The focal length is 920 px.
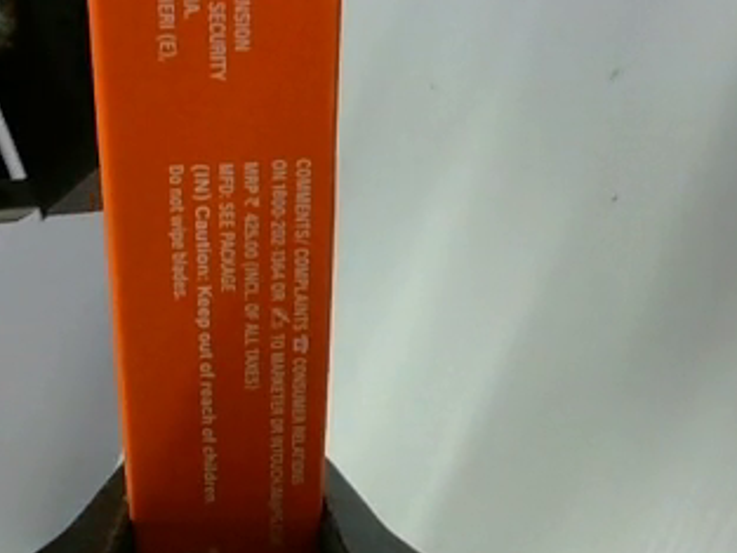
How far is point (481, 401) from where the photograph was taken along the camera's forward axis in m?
0.456

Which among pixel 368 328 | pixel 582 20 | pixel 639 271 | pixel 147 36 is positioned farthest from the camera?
pixel 368 328

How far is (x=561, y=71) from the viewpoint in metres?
0.487

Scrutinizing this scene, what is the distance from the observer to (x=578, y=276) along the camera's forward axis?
437 millimetres

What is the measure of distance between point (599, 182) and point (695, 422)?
12.6 centimetres

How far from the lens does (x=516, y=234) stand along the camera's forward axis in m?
0.474

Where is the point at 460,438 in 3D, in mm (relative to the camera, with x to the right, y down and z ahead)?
(44, 80, 459)

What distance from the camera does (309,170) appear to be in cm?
9.8

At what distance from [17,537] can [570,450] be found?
0.557m

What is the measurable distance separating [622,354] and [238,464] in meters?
0.322

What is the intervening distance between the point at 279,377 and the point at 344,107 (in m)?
0.538

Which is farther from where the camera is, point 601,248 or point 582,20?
point 582,20

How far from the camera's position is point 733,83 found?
1.344 feet

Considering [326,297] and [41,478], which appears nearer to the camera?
[326,297]

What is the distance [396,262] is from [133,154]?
1.470ft

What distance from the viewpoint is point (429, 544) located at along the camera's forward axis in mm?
452

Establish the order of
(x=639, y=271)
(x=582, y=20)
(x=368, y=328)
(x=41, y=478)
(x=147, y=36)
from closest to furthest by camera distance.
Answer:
1. (x=147, y=36)
2. (x=639, y=271)
3. (x=582, y=20)
4. (x=368, y=328)
5. (x=41, y=478)

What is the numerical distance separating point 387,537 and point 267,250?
0.036 metres

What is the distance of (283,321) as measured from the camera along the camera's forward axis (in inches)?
4.04

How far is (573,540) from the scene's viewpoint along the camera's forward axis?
393mm

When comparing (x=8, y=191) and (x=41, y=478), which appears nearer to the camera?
(x=8, y=191)

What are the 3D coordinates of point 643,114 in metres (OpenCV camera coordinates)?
(0.122, -0.072, 0.439)

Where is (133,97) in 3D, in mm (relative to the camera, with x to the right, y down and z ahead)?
(-23, -18, 91)
